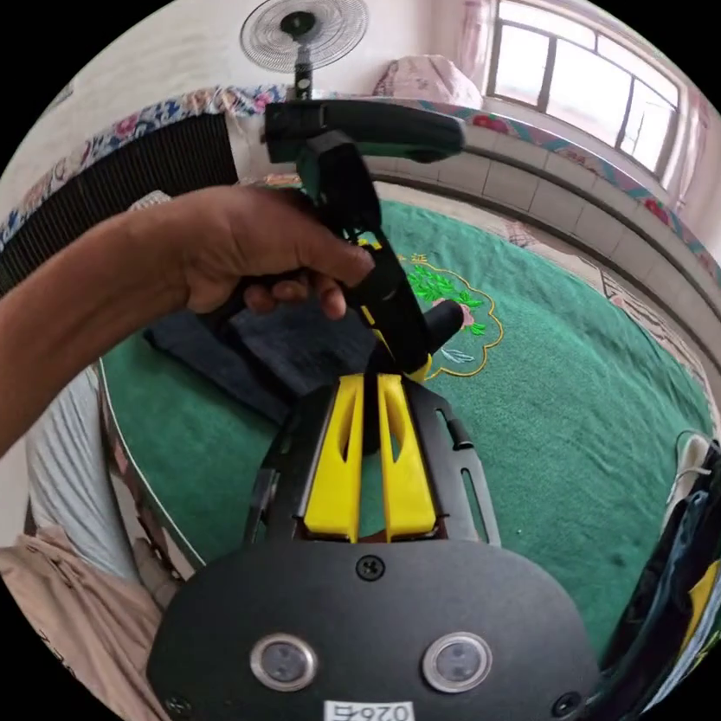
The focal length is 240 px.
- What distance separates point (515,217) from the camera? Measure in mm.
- About 1085 mm.
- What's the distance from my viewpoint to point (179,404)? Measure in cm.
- About 32.1 cm.
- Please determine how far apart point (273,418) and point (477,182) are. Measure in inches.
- About 60.8 in.
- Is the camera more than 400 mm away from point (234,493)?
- Nope.
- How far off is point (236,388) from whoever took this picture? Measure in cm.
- About 34.0 cm.
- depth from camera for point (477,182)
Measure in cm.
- About 109.3 cm.
